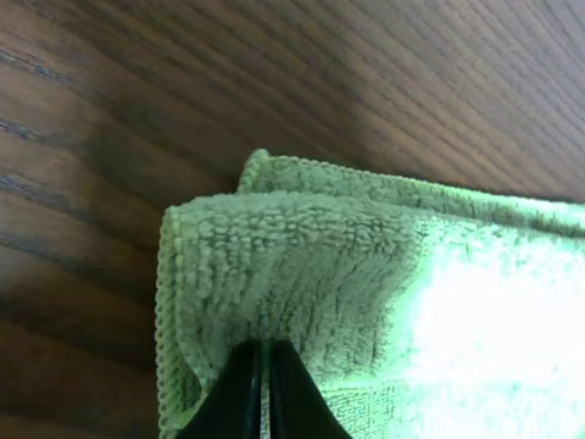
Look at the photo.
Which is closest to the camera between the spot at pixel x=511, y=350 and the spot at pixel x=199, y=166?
the spot at pixel x=199, y=166
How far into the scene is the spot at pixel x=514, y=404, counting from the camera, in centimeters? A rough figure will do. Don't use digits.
seventeen centimetres
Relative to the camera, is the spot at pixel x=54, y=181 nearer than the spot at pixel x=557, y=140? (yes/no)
yes
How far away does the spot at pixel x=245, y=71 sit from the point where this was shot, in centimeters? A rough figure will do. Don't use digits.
ten centimetres
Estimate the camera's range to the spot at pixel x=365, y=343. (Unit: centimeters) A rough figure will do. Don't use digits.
eleven centimetres
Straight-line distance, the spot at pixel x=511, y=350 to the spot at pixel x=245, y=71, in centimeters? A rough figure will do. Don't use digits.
fourteen centimetres
